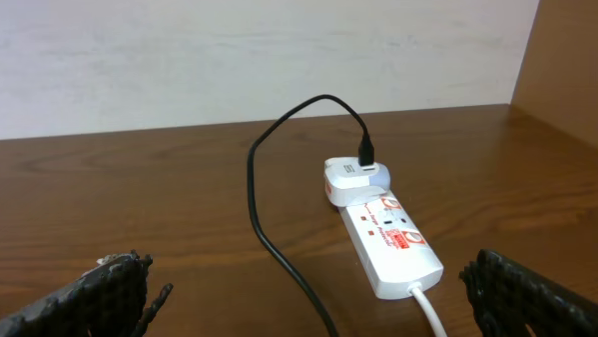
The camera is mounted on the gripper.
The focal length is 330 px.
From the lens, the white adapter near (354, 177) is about 0.345 metres away.
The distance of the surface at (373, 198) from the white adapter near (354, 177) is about 0.031 metres.
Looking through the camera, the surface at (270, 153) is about 0.505 metres away.
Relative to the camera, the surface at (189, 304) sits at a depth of 0.278 metres.
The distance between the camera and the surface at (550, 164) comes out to 0.466 metres.
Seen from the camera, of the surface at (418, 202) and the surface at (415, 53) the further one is the surface at (415, 53).
